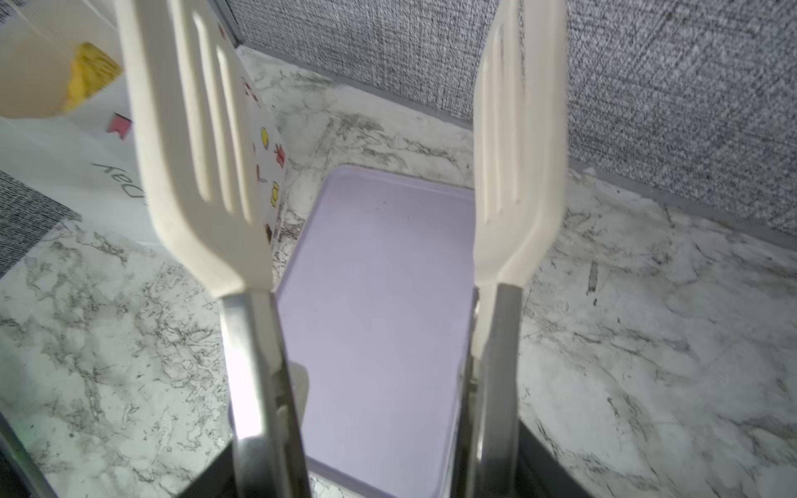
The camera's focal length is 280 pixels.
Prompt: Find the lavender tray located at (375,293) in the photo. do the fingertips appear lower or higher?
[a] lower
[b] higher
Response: a

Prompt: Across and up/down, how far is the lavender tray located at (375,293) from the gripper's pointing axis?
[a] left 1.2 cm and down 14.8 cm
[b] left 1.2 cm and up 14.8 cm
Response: a

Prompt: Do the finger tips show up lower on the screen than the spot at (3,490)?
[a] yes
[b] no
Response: b

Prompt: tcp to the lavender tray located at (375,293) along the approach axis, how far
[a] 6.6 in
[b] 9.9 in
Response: b

